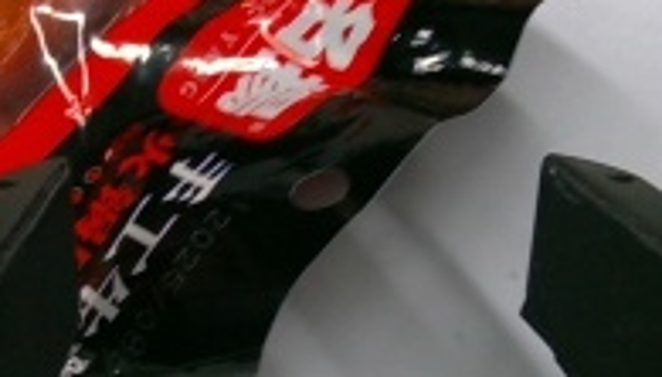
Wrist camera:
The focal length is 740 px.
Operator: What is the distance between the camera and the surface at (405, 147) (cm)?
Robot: The surface at (405, 147) sits about 10.6 centimeters away.
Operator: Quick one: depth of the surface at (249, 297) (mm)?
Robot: Approximately 108 millimeters.
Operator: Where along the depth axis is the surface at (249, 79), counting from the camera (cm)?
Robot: The surface at (249, 79) sits about 12.2 centimeters away.
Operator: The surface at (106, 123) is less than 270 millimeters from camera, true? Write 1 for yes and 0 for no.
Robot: 1
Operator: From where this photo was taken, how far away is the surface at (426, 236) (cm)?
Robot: About 12.6 centimeters.
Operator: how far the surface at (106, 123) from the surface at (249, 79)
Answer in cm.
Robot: It comes to 2.5 centimeters.
